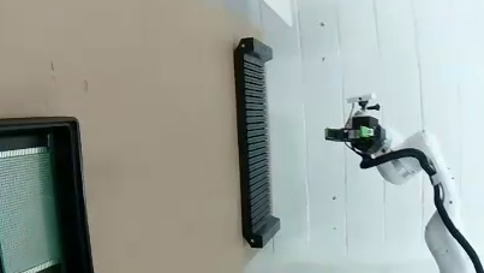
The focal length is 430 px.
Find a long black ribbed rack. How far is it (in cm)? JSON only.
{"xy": [261, 226], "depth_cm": 104.5}
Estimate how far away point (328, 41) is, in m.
2.040
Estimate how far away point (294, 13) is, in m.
2.083
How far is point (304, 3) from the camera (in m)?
2.056
